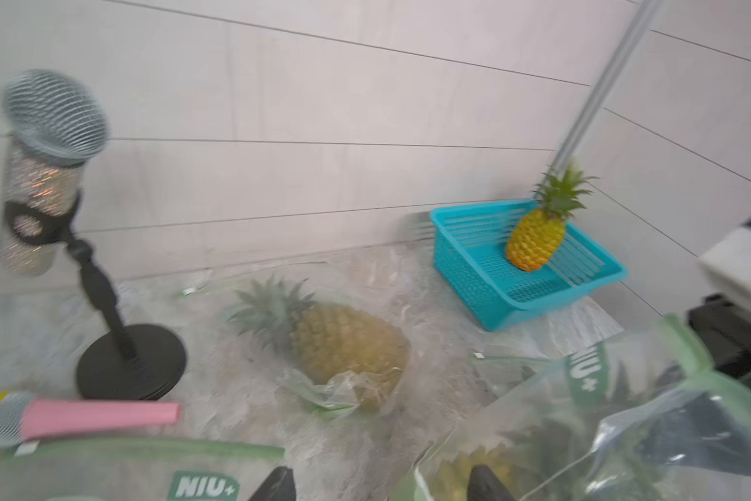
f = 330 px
1. If the pink microphone at (7, 419) moves to the left, does it get farther from the gripper? Return JSON.
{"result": true}
2. Pick the stand at (134, 362) as your reference: is the pink microphone at (7, 419) to the left or to the right in the frame? Return JSON.
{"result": "left"}
